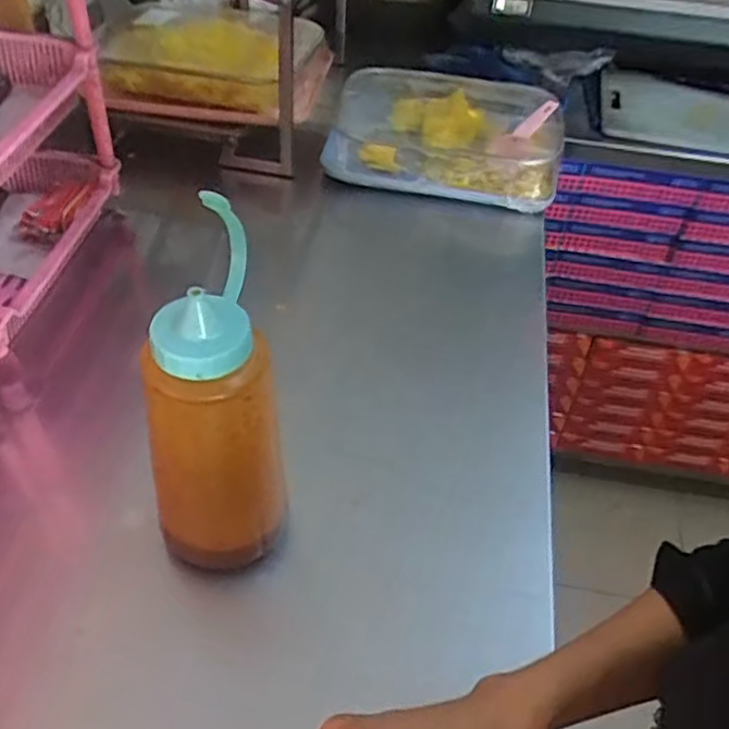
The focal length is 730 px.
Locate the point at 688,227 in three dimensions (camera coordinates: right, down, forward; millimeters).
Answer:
(539, -228, 1213)

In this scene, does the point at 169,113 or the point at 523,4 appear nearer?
the point at 169,113

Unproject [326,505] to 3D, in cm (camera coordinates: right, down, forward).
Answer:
(-3.2, 12.1, 62.5)

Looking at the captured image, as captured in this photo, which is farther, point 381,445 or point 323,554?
point 381,445

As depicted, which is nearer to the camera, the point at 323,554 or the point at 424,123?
the point at 323,554

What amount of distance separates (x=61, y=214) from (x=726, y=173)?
38.40 inches

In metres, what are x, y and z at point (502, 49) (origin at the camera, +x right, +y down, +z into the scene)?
(0.241, -0.551, 1.273)

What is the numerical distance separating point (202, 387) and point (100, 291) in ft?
1.765

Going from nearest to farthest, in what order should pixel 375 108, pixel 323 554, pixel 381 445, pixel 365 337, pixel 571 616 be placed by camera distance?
pixel 323 554 < pixel 381 445 < pixel 365 337 < pixel 375 108 < pixel 571 616

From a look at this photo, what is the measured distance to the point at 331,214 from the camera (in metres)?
0.971

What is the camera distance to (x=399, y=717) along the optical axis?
32.4 centimetres

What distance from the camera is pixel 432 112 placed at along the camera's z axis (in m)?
1.054

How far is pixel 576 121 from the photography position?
1.199m

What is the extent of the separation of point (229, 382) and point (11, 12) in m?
0.629

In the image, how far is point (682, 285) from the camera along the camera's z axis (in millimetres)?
1300

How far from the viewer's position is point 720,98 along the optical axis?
1209 millimetres

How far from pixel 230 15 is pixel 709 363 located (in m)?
1.070

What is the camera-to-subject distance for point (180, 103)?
0.983 meters

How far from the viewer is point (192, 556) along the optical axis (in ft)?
1.764

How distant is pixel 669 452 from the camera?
1.617 m

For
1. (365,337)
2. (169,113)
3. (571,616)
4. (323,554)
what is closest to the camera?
(323,554)

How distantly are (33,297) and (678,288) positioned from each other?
3.499 feet

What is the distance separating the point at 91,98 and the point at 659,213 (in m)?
0.896
